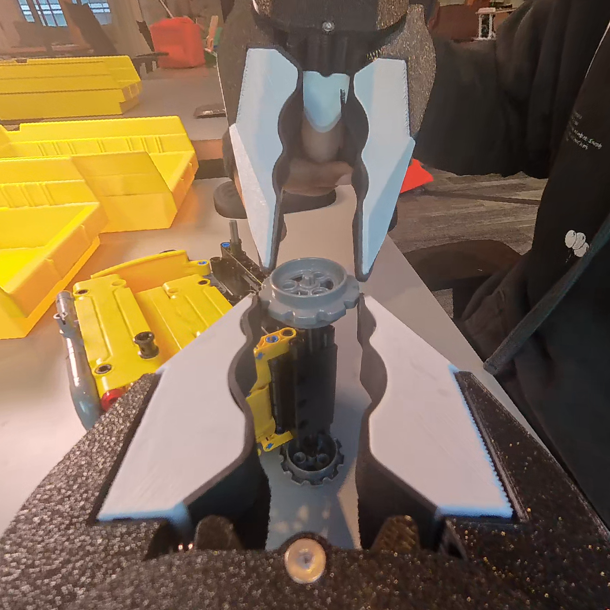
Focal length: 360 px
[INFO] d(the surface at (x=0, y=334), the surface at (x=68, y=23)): 531 cm
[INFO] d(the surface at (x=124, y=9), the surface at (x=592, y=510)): 612 cm
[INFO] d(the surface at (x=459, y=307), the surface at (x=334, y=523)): 40 cm
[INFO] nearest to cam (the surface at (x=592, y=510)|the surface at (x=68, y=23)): The surface at (x=592, y=510)
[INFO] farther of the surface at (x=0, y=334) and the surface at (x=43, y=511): The surface at (x=0, y=334)
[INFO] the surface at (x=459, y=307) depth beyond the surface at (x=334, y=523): 33 cm
